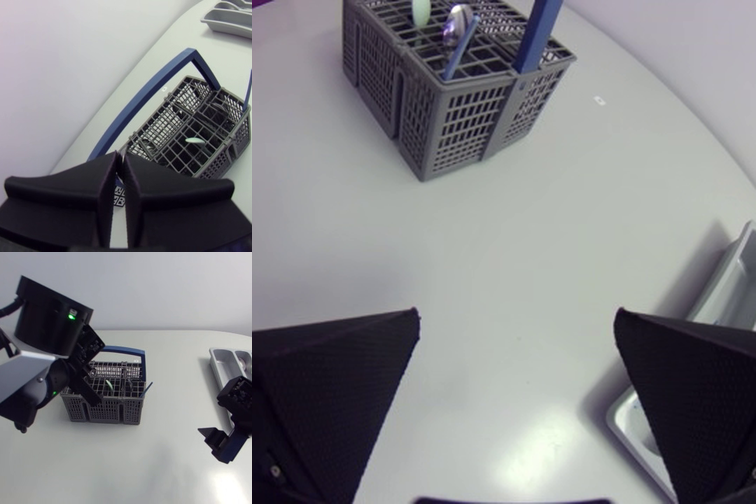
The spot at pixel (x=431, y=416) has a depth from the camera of 25 centimeters.
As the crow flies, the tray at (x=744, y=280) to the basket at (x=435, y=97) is 49 centimeters.
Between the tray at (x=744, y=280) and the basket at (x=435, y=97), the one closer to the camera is the basket.
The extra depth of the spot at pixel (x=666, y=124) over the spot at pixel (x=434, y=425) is 25 centimeters.
